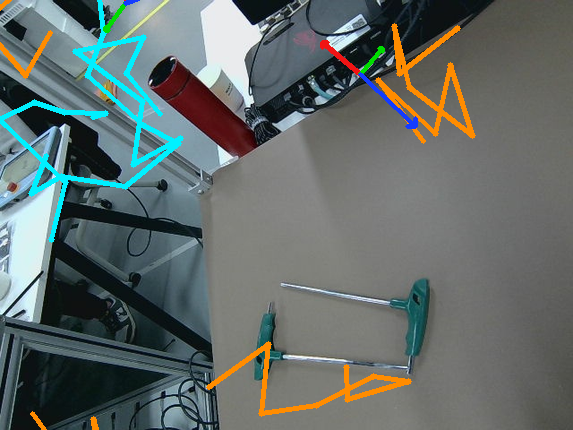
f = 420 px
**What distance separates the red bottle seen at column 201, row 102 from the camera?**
69.7 cm

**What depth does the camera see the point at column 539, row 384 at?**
36.8 cm

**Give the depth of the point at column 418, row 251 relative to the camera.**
47.8 cm

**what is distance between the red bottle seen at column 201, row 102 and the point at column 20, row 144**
131.1 cm

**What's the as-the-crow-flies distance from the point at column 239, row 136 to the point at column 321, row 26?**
25.5 cm

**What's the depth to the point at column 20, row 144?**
163.7 cm

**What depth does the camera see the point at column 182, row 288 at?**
178.5 cm

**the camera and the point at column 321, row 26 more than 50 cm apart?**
yes

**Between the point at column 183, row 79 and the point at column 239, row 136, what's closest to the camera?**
the point at column 183, row 79

